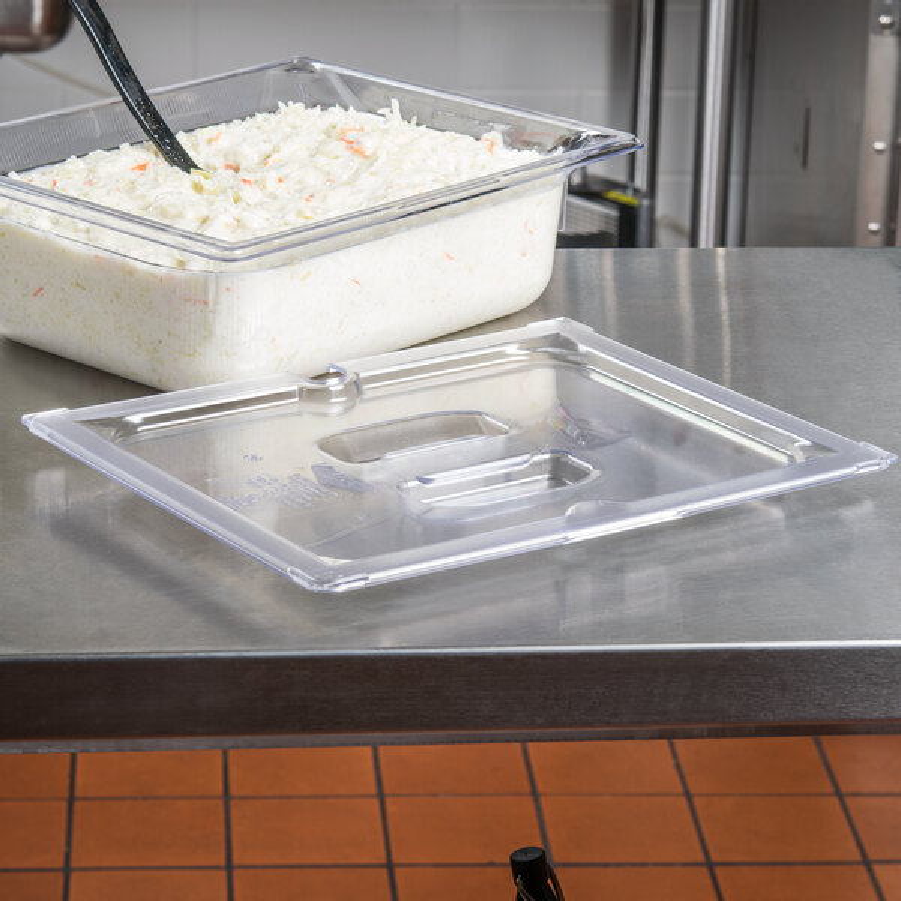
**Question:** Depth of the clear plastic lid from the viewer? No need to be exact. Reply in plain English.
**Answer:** The depth of the clear plastic lid is 115 centimetres.

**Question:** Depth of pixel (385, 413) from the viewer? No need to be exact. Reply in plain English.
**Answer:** The depth of pixel (385, 413) is 119 centimetres.

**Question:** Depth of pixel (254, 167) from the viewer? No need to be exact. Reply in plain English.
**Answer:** The depth of pixel (254, 167) is 131 centimetres.

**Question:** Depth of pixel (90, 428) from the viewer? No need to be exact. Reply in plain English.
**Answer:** The depth of pixel (90, 428) is 115 centimetres.

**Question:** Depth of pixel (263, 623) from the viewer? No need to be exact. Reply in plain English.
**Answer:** The depth of pixel (263, 623) is 105 centimetres.

